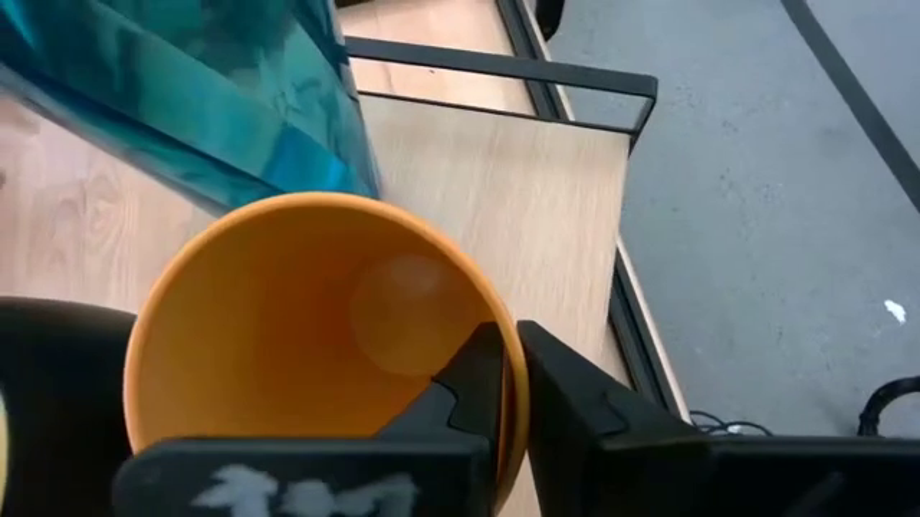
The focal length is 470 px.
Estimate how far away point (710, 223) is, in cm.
122.0
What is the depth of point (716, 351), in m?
1.116
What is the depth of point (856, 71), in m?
1.365
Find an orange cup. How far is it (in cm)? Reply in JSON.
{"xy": [318, 303], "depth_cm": 14.5}
